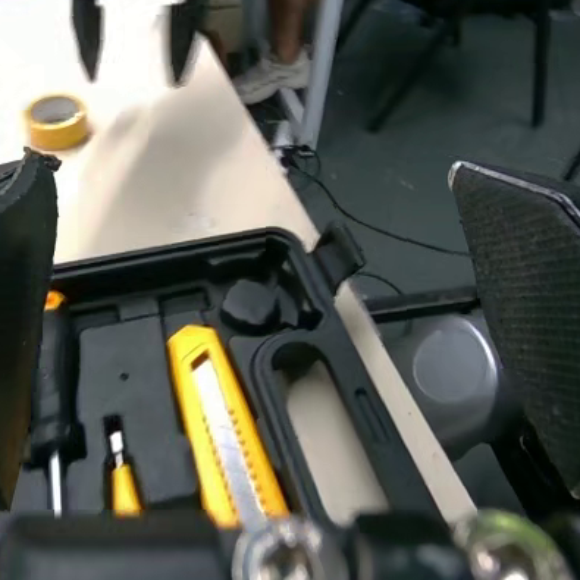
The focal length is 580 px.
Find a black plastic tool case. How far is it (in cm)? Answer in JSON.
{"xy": [132, 300], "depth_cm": 31.2}
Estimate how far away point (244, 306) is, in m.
0.30
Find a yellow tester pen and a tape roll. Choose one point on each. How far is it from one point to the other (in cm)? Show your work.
Yellow tester pen: at (243, 495), depth ≈ 22.9 cm
Tape roll: at (58, 118), depth ≈ 46.8 cm
Offset in the image plane ≈ 24.0 cm
Depth offset = 46.8 - 22.9 = 23.9 cm
Distance = √(offset in the image plane² + depth offset²) = √(24.0² + 23.9²) = 33.9 cm
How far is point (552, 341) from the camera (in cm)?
7.2
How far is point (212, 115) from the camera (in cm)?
50.1
